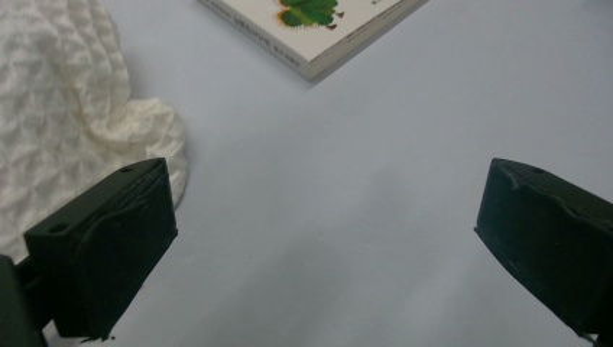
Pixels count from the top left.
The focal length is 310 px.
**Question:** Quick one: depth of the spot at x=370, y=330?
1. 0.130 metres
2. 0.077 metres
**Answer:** 1.

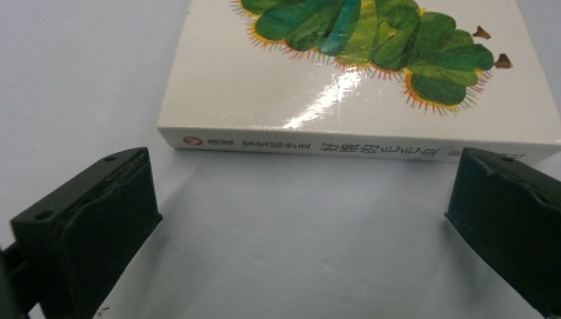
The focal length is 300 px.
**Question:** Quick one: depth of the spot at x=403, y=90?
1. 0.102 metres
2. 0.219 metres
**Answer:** 1.

